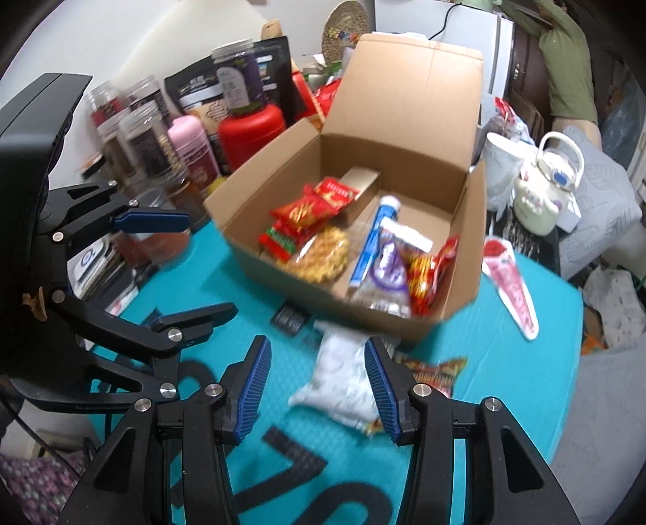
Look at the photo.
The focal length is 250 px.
Q1. whats closer to the camera the spot at pixel [352, 85] or the white packet at pixel [343, 380]
A1. The white packet at pixel [343, 380] is closer to the camera.

Q2. In three-dimensional space, how far apart are the spot at pixel [415, 370] and the spot at pixel [193, 349]? No need to be exact.
A2. Roughly 0.25 metres.

Q3. Measure how far the spot at pixel [166, 130] and the spot at pixel [467, 106] are from each other. No need to be exact.
A3. Straight line: 0.43 metres.

Q4. is there a half-filled box here
Write 1 for yes and 0 for no.
A4. 1

